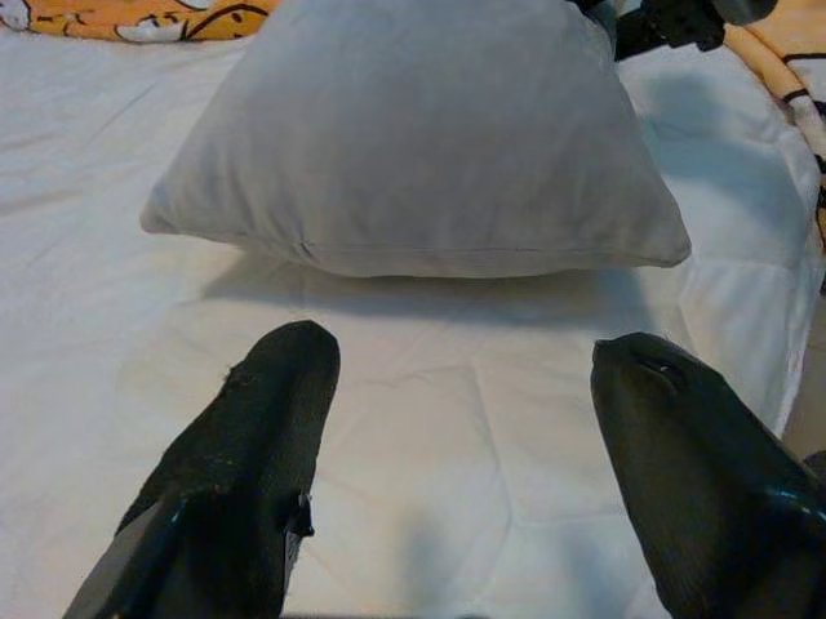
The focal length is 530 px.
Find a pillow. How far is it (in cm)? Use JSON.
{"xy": [426, 142], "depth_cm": 22.1}
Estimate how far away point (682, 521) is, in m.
0.070
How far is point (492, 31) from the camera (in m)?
0.216
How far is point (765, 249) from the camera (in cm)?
29.1
